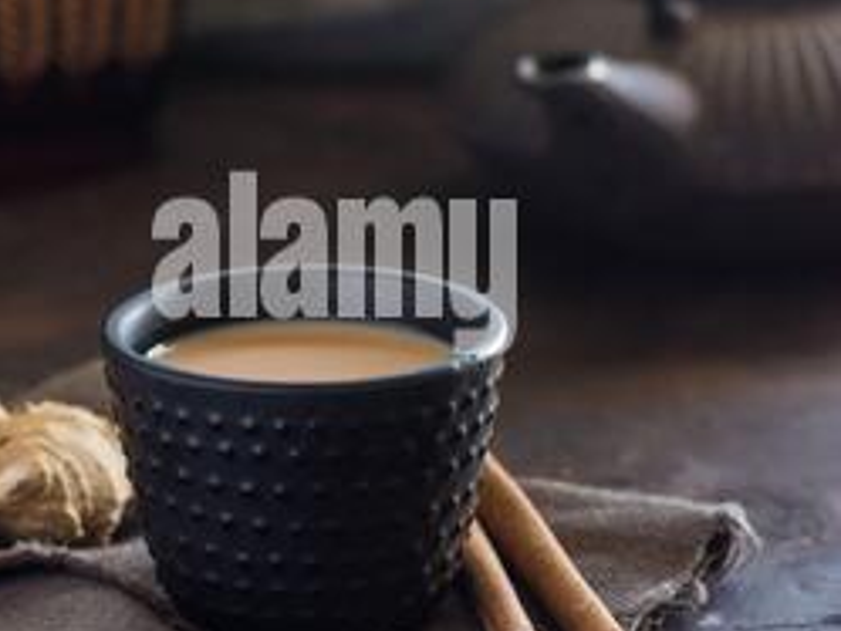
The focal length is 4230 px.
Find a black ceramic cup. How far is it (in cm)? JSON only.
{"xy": [309, 470], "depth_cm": 83.1}
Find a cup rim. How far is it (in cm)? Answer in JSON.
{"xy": [315, 389], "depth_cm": 82.5}
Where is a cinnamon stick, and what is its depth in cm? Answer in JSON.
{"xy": [558, 582], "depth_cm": 86.5}
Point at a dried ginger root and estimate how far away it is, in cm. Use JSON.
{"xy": [55, 477], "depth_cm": 89.1}
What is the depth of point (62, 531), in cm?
89.2
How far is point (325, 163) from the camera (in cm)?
128.5
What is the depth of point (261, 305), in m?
0.887
